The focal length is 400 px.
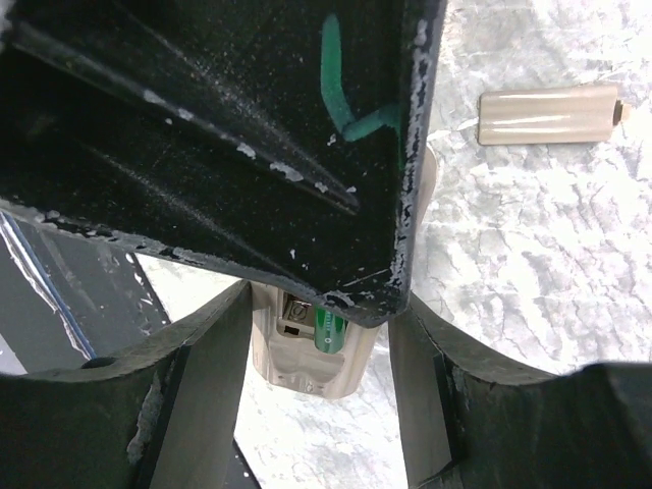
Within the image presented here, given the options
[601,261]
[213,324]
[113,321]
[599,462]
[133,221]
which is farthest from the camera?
[113,321]

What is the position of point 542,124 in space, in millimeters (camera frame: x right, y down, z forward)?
(95, -53, 181)

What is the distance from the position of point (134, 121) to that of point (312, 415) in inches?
9.55

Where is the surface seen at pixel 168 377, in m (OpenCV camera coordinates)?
(-0.031, 0.026, 0.076)

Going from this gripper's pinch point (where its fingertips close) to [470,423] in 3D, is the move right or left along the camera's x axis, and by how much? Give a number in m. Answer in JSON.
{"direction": "right", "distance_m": 0.025}

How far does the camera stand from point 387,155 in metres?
0.062

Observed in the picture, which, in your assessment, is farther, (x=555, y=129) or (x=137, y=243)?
(x=555, y=129)

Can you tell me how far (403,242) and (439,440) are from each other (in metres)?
0.036

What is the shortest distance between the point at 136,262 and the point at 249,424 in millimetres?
130

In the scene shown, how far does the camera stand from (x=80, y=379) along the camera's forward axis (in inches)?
2.39

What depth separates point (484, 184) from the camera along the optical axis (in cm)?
19.9

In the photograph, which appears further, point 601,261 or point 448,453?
point 601,261

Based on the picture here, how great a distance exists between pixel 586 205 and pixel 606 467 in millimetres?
195

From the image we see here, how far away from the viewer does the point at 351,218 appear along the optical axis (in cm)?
7.0

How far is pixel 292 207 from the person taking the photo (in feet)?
0.223

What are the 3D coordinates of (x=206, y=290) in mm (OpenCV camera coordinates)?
(-76, 29, 240)

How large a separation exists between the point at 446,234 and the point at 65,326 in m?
0.245

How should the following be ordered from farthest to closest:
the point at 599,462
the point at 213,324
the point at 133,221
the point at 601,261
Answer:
the point at 601,261 > the point at 213,324 > the point at 133,221 > the point at 599,462

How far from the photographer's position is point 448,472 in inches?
2.90

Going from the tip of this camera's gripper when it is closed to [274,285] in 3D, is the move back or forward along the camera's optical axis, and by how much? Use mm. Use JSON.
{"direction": "back", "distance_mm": 69}

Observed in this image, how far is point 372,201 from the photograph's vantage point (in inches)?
2.68

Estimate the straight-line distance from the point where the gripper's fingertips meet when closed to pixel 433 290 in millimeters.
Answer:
94

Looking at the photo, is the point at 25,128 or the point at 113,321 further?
the point at 113,321

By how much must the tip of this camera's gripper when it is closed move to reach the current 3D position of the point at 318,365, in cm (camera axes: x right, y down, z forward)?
(0.0, 2.8, 0.2)

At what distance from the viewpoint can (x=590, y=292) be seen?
209mm

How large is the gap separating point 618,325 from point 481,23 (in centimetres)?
17.0

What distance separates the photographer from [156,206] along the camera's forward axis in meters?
0.062
